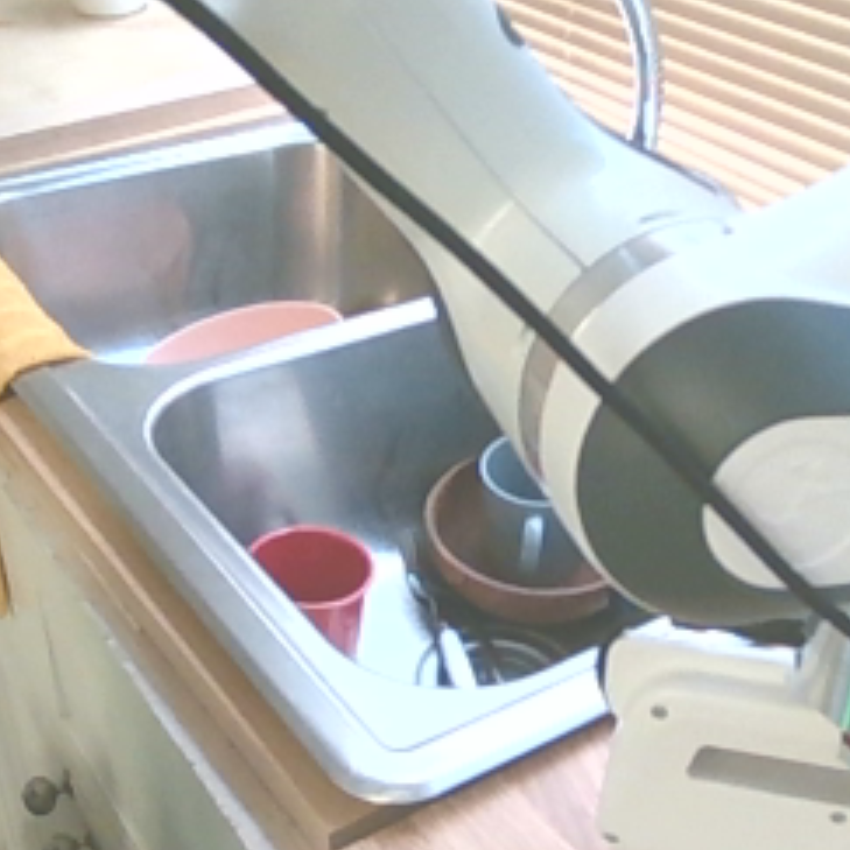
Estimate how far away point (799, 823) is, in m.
0.44
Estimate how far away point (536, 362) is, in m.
0.35
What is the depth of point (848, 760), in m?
0.43
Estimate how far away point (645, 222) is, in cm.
36.0
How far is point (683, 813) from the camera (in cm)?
45.4
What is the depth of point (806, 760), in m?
0.43
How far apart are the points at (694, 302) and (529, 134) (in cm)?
10.8
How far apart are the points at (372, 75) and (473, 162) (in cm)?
4.1
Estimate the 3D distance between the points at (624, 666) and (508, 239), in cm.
14.5
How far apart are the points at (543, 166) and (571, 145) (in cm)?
1.1
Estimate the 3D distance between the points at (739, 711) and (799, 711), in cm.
1.8
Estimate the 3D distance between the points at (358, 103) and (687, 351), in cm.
12.7
